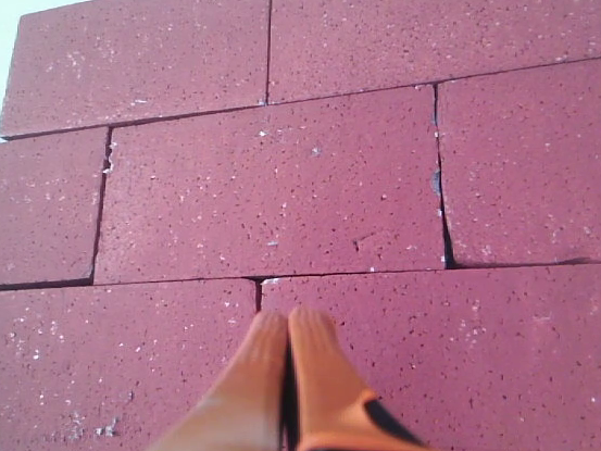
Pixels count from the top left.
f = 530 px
Of the two, the spot at pixel 425,278 and the spot at pixel 186,241, which is closest to the camera?

The spot at pixel 425,278

Of the spot at pixel 224,304 and the spot at pixel 270,368, which one is farther from the camera?

The spot at pixel 224,304

does the camera sit more than 220 millimetres from the spot at pixel 298,148
Write 1 for yes and 0 for no.

1

Find out if the spot at pixel 204,403 is farther than 200 millimetres from the camera
Write 1 for yes and 0 for no.

0

Determine the distance from the spot at pixel 425,278 to the spot at pixel 298,148. (Unit: mm)

Approximately 118 millimetres

